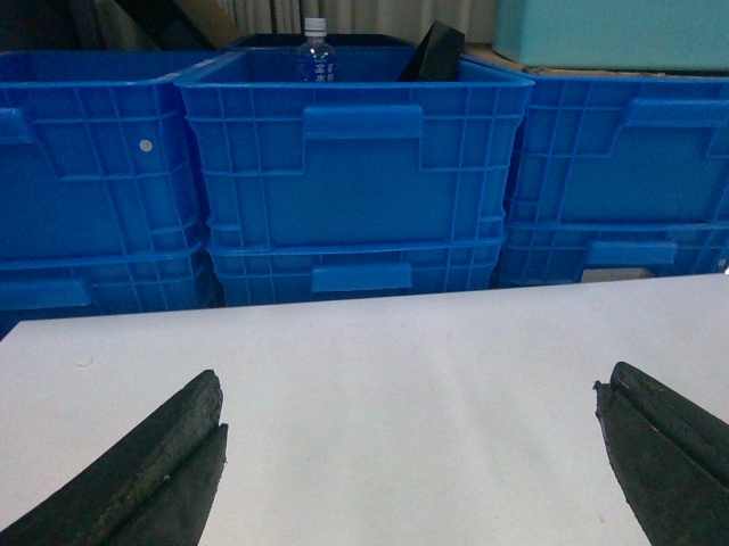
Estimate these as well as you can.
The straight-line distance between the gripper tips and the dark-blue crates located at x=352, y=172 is 13.9 inches.
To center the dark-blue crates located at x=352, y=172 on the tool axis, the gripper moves 1.1 inches to the left and 2.3 inches down.
